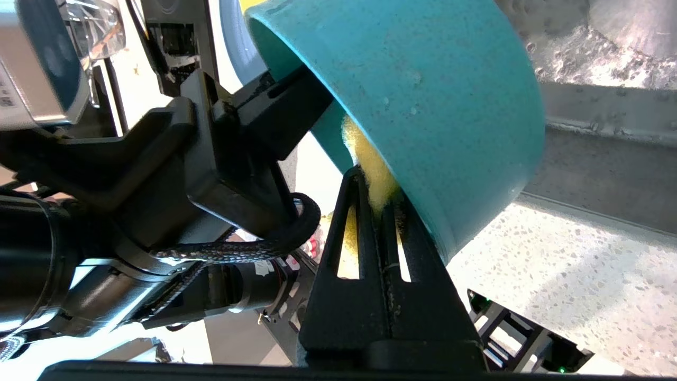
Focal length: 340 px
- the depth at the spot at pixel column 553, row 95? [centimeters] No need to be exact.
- 42 centimeters
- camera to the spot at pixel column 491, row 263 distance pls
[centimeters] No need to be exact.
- 30 centimeters
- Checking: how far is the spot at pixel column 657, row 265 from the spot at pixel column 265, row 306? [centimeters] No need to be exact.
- 53 centimeters
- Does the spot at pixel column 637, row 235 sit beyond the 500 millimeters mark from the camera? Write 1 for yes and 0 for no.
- 0
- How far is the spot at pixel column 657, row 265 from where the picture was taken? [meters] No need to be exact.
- 0.21 meters
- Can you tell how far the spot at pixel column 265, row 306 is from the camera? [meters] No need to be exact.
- 0.59 meters
